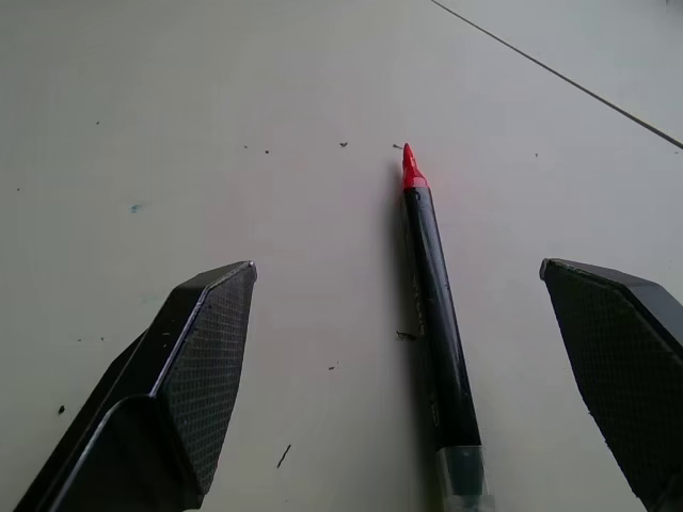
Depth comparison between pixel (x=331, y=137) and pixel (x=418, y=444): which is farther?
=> pixel (x=331, y=137)
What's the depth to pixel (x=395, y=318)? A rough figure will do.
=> Its depth is about 0.13 meters.
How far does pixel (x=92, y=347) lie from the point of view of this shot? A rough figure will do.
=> About 0.12 meters.
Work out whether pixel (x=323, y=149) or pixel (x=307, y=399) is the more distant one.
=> The farther one is pixel (x=323, y=149).
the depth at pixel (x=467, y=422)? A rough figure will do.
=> That's 0.11 meters.
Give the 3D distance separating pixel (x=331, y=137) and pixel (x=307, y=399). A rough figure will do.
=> Estimated: 0.12 meters.
